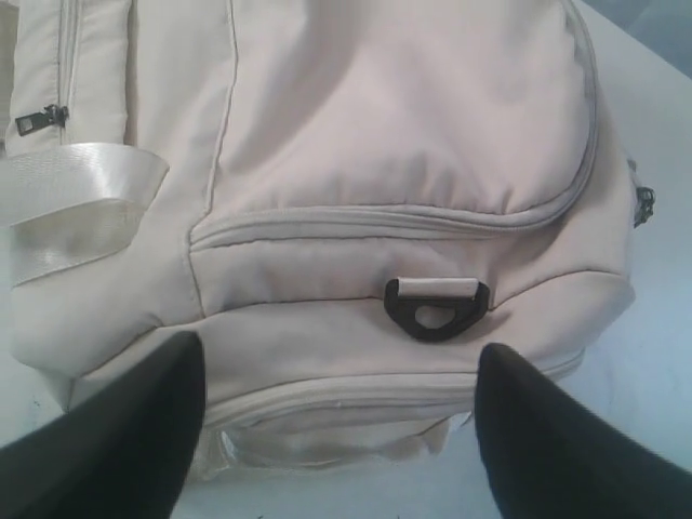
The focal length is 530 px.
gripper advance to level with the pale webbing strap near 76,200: 184 mm
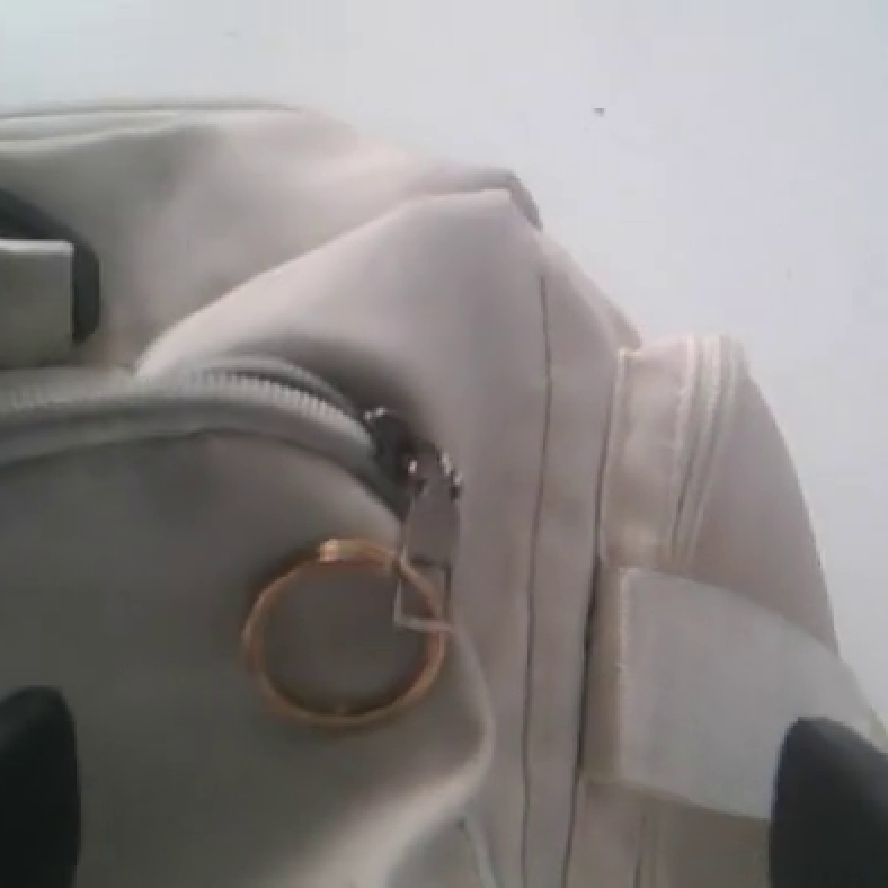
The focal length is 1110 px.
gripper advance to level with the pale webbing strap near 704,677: 70 mm
